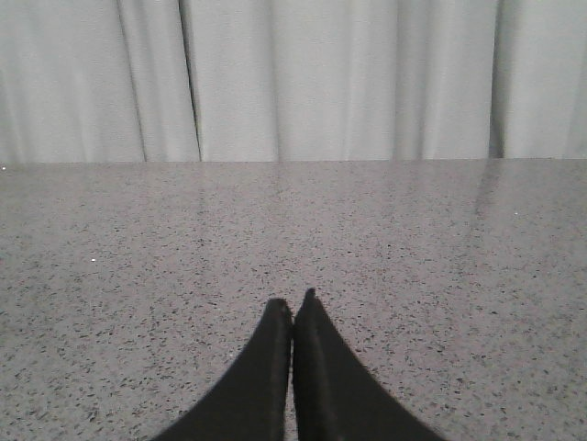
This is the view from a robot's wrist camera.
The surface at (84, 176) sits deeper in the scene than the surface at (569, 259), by 7in.
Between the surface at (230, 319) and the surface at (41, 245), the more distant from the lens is the surface at (41, 245).
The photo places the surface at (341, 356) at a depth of 3in.
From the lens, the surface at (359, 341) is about 10in away.
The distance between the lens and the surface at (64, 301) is 12in.
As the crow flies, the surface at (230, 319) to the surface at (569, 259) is 11in.
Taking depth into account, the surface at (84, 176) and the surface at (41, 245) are 7in apart.
